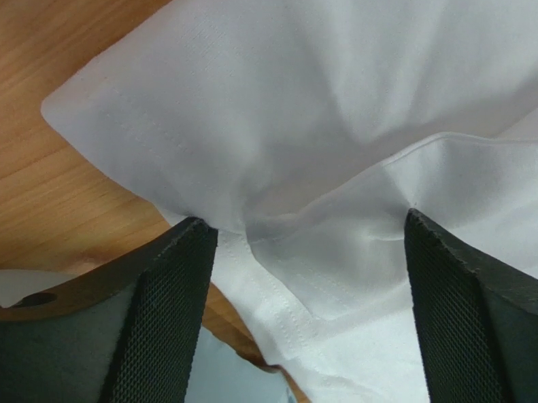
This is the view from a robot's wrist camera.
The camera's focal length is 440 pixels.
Moving straight along its axis, the tool tip reaches the level of the white cloth at (470, 67) after 2 centimetres.
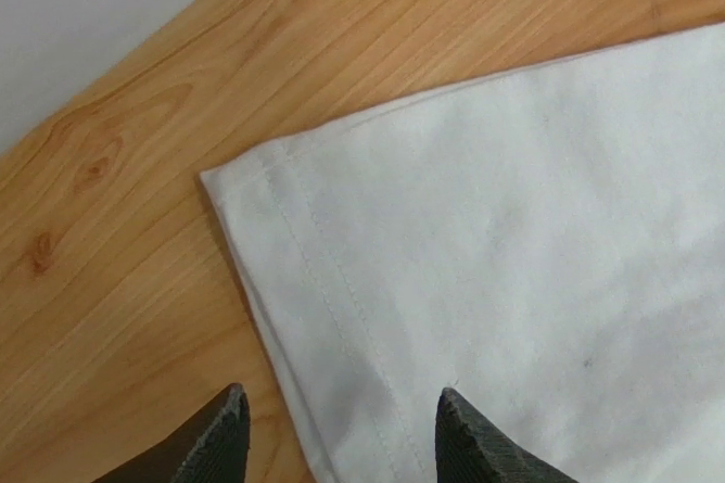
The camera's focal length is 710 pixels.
Moving straight along its axis, the tool tip reaches the level of the white cloth at (669, 238) after 5 centimetres.
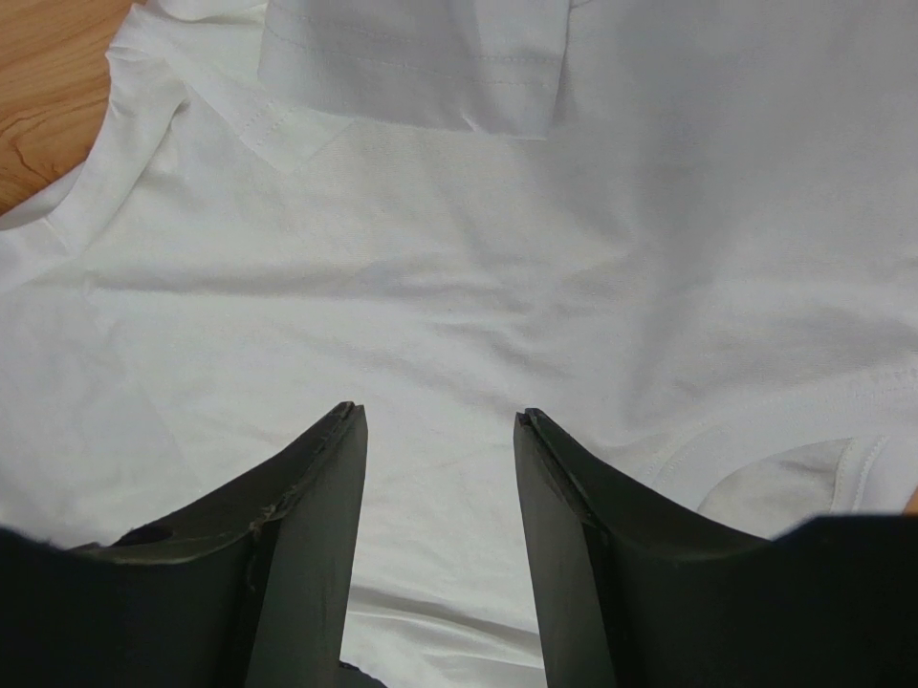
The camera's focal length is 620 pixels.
Moving straight along its axis, the tool tip reaches the level of the white t-shirt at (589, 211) after 7 centimetres.
